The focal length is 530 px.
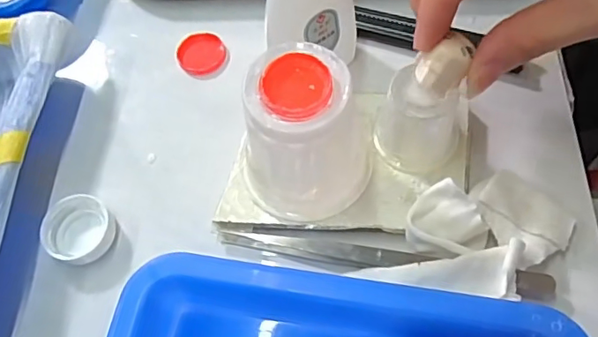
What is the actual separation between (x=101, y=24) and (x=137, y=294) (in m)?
0.17

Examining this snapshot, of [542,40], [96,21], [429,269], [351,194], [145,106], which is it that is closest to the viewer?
[542,40]

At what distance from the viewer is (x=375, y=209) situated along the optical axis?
0.23 meters

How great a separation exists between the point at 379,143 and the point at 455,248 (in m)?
0.06

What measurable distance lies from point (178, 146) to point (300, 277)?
0.331 feet

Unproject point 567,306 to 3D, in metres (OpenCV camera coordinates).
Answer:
(0.109, 0.056, 0.215)

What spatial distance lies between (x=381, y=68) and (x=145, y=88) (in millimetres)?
125

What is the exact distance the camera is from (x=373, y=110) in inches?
9.99

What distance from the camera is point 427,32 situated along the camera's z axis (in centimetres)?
19.6

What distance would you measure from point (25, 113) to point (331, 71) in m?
0.15

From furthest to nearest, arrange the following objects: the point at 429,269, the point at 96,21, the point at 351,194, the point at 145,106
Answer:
the point at 96,21 > the point at 145,106 > the point at 351,194 > the point at 429,269

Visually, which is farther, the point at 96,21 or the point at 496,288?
the point at 96,21

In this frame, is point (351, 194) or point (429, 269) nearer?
point (429, 269)

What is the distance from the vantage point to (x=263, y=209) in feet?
0.77

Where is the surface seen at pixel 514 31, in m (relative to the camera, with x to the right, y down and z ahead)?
(0.078, -0.050, 0.192)

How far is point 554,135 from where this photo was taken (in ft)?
0.83

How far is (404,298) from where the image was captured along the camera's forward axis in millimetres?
197

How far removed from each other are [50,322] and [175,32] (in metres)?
0.16

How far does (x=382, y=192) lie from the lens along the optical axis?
234 millimetres

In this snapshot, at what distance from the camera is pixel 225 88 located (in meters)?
0.28

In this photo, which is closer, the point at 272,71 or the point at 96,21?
the point at 272,71

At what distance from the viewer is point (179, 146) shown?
26.4cm

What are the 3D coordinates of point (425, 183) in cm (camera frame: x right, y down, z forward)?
(5.6, 0.6, 23.4)
